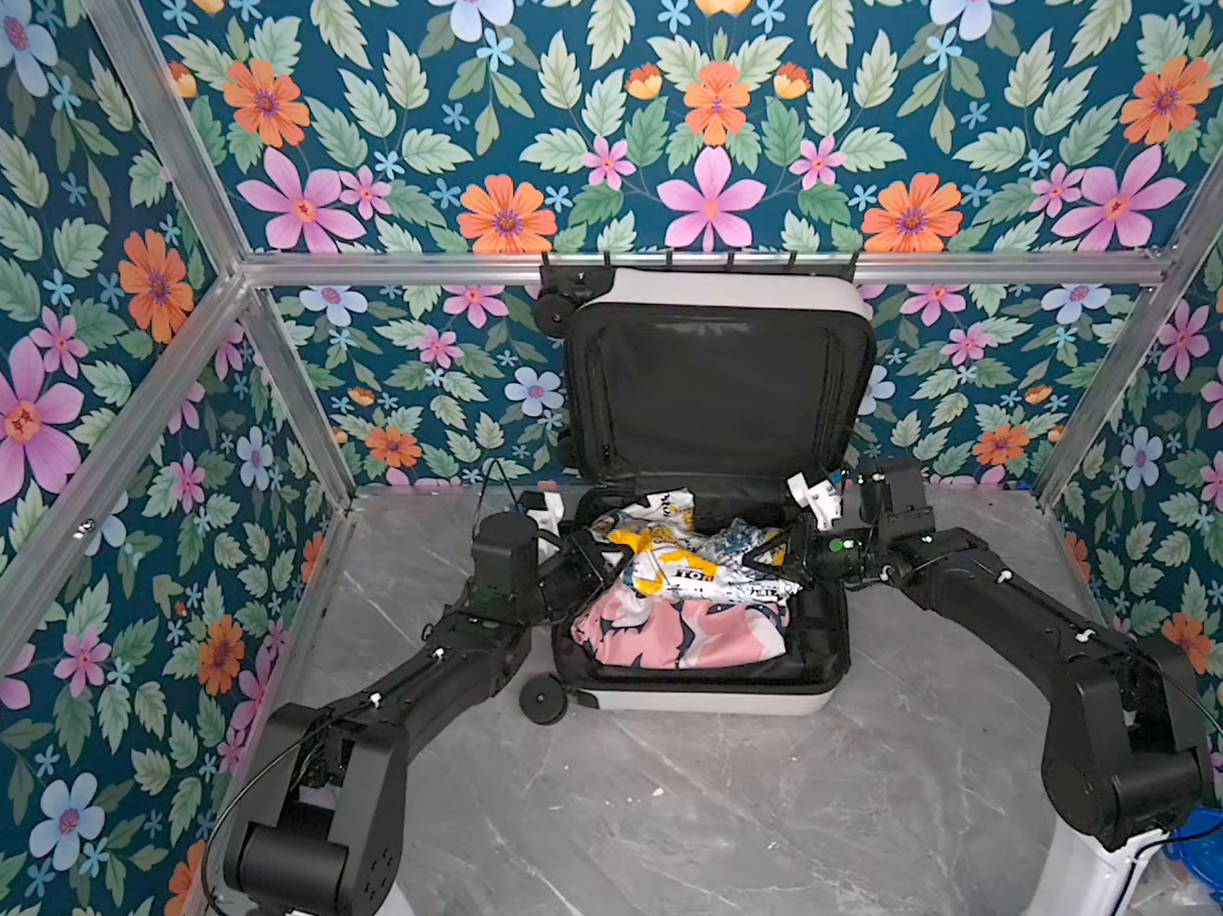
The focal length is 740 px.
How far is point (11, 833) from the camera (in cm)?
66.0
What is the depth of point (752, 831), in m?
0.875
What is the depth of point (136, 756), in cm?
80.1
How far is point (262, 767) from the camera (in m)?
0.478
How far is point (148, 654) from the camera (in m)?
0.817
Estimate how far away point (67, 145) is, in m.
0.702
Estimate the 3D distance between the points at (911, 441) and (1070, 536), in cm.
30.8
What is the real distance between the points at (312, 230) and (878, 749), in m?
0.959
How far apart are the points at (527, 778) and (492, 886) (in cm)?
13.0
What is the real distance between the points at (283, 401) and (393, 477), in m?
0.213
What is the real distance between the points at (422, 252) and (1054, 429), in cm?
97.2
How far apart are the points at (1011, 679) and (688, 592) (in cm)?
49.1
